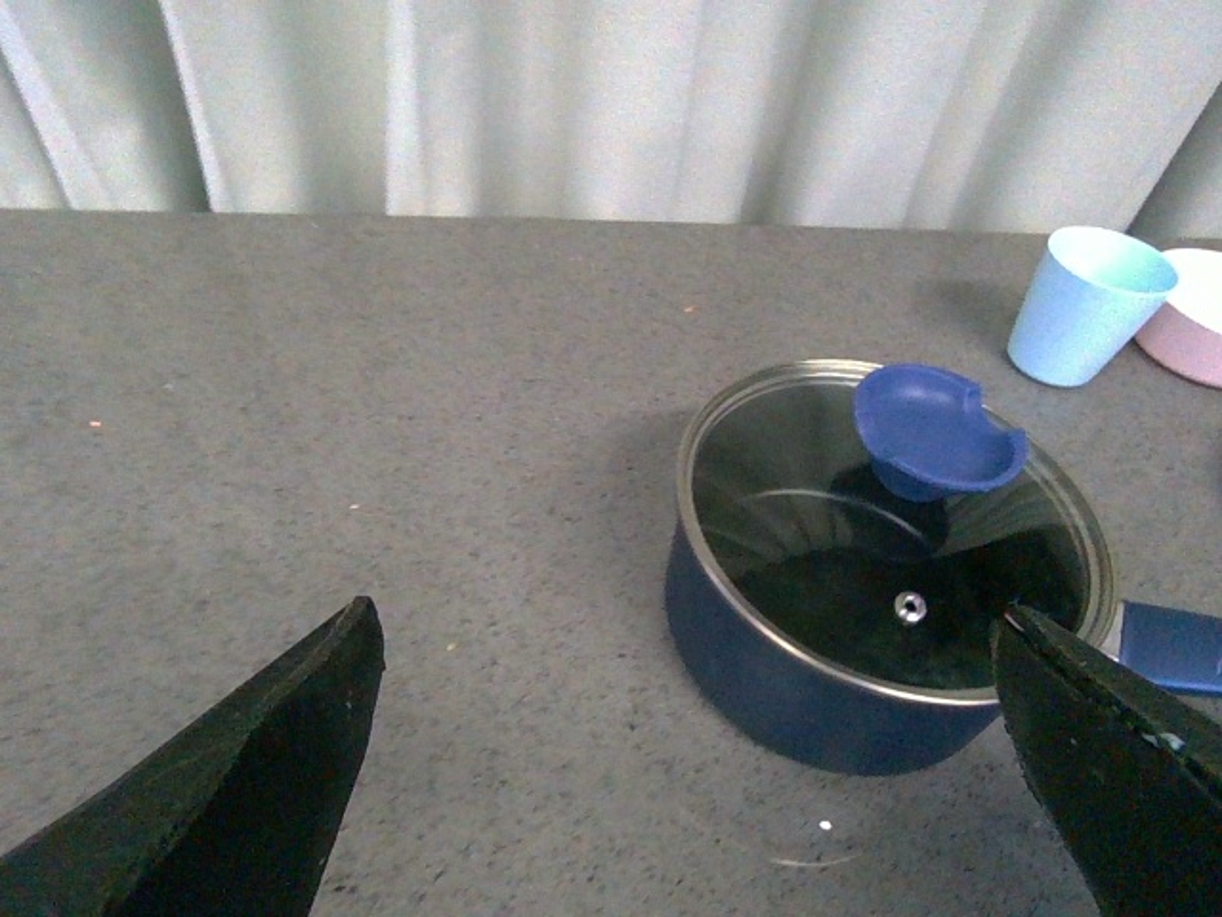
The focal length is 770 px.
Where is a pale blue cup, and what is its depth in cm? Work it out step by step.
Position in the image: (1079, 297)
Opposite edges: (1063, 384), (1123, 233)
Apparent span = √((1123 - 1063)² + (384 - 233)²) = 162 px
Real span ≈ 10.2 cm
Distance from the camera = focal length × real span / apparent span = 770 × 10.2 / 162 = 48.5 cm
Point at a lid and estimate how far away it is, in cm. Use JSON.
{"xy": [884, 587], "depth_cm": 37.3}
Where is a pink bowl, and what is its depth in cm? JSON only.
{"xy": [1180, 335], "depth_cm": 50.8}
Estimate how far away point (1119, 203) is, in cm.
65.7
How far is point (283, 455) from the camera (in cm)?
40.8
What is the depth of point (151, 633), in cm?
33.0
